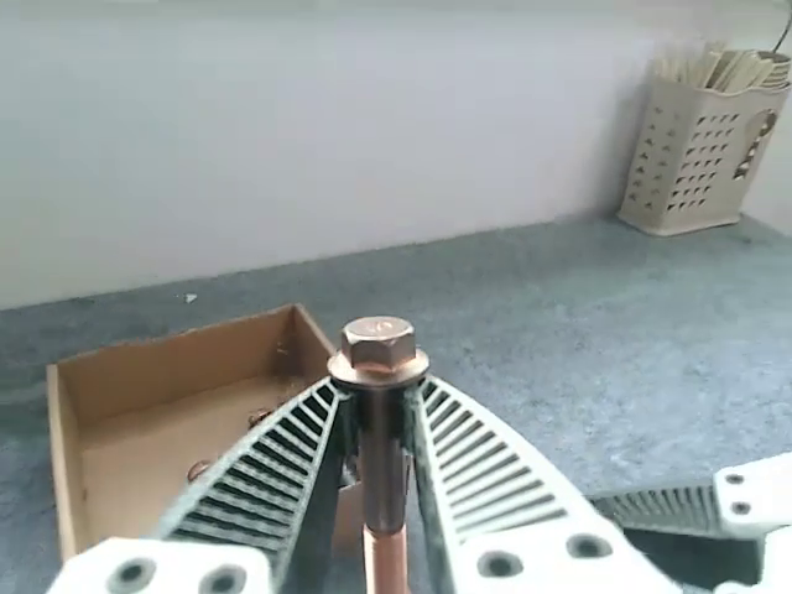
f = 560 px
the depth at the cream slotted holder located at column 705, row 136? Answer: Looks like 57.1 cm.
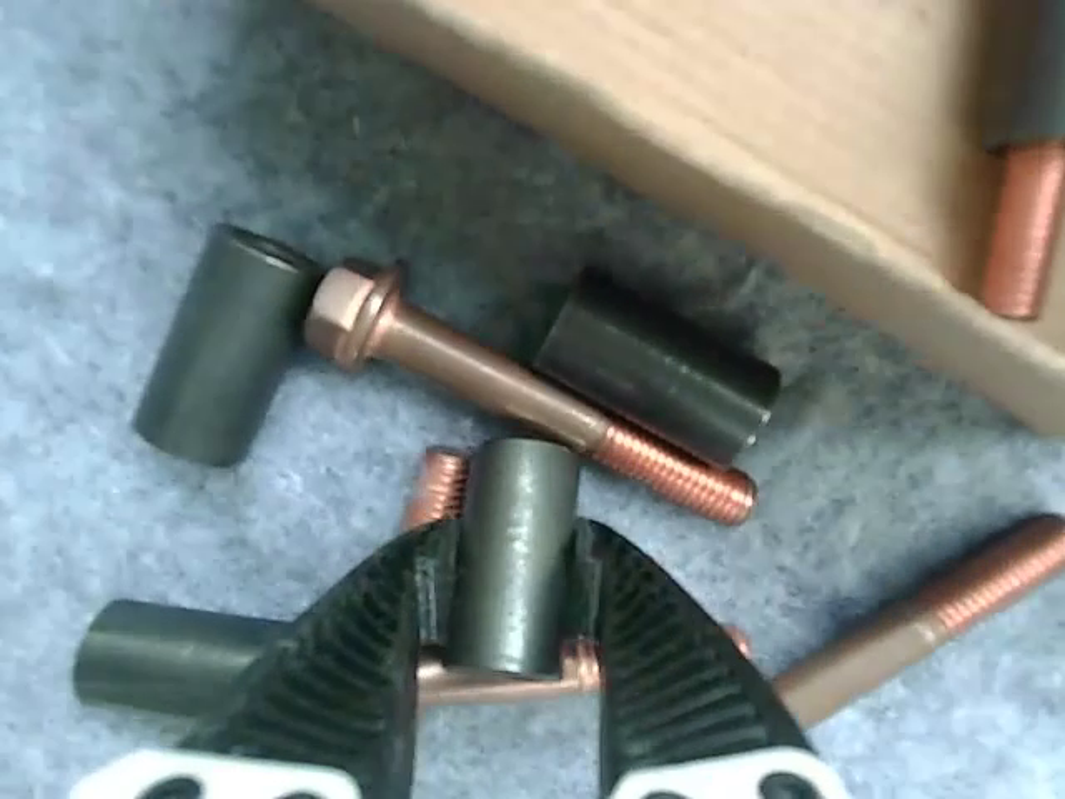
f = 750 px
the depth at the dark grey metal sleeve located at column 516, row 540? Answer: Looks like 10.9 cm.
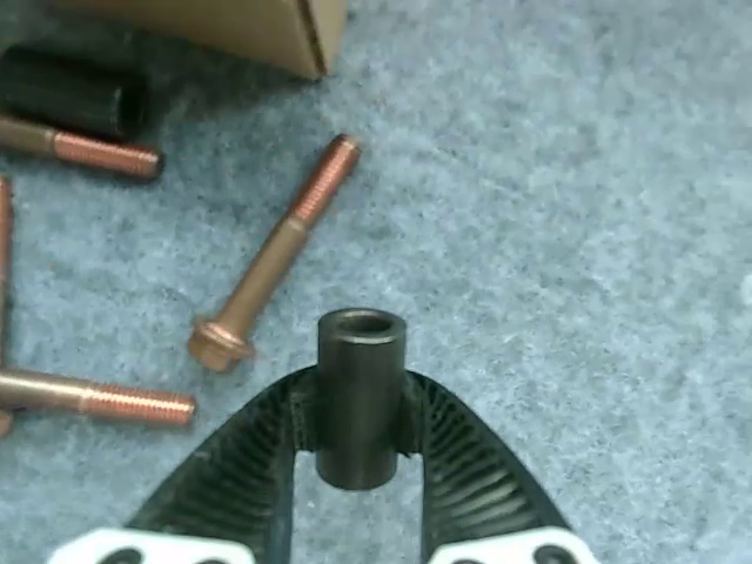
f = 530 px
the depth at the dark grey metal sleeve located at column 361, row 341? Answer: Looks like 10.4 cm.
